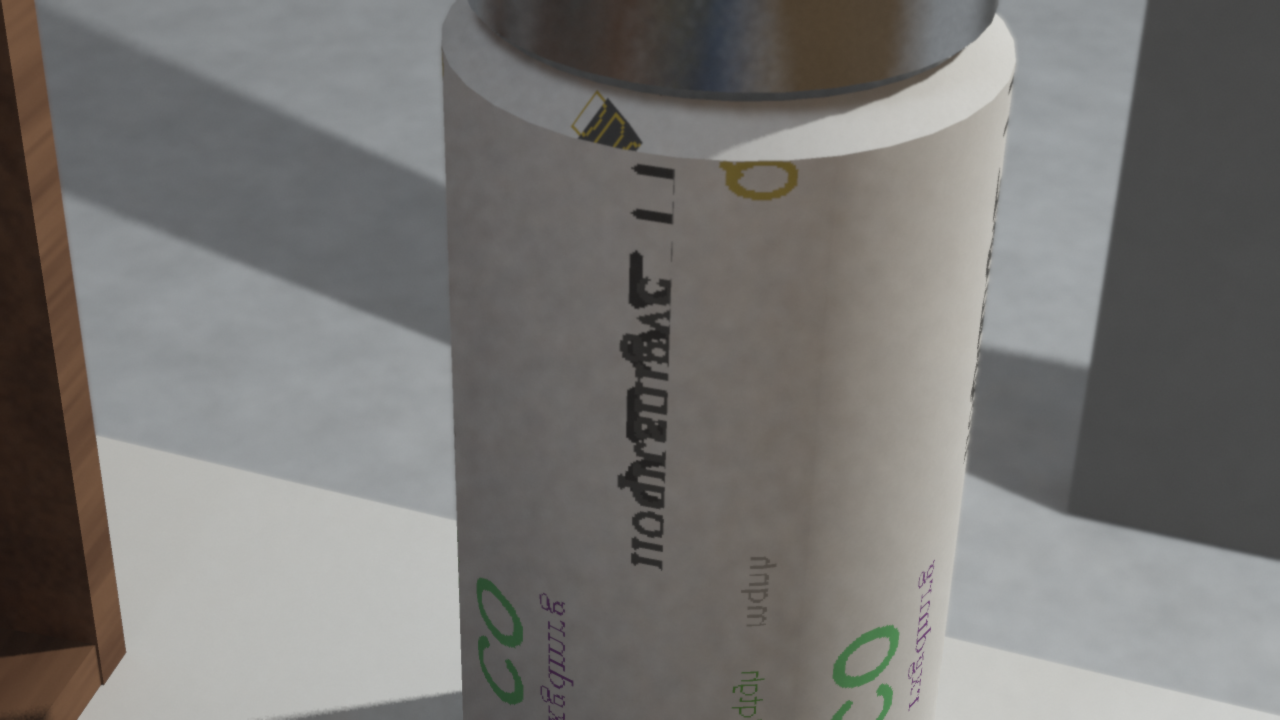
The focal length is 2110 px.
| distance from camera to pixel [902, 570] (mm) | 279 |
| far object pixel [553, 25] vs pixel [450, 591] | pixel [450, 591] |
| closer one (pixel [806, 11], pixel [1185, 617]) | pixel [806, 11] |
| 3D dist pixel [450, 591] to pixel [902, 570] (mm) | 125 |
